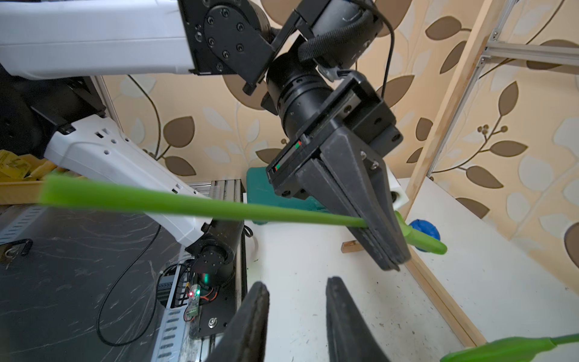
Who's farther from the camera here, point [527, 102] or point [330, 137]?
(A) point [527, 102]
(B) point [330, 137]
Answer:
A
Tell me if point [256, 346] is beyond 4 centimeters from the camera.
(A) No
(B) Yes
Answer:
B
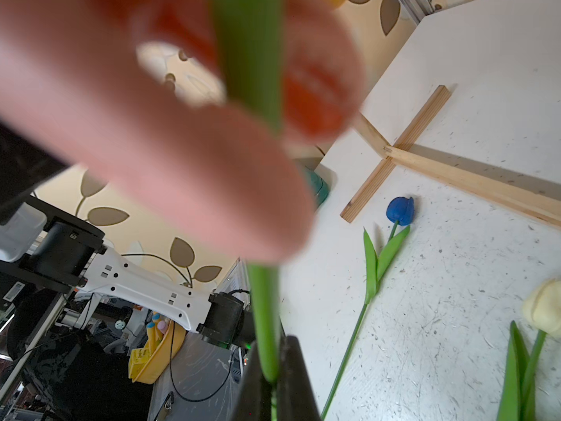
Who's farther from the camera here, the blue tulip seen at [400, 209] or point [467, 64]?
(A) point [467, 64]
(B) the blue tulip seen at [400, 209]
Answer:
A
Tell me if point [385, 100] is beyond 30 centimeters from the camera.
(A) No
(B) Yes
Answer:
B
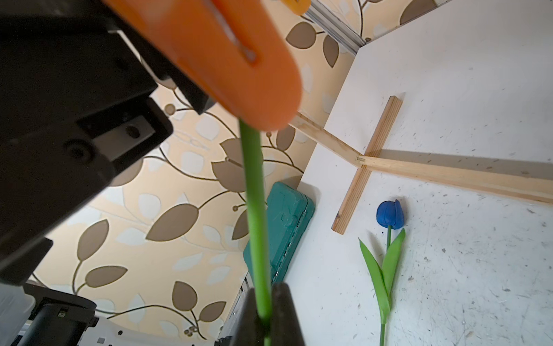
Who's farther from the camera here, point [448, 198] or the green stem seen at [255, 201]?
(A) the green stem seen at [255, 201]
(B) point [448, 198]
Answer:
B
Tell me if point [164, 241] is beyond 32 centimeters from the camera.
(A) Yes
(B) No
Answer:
A
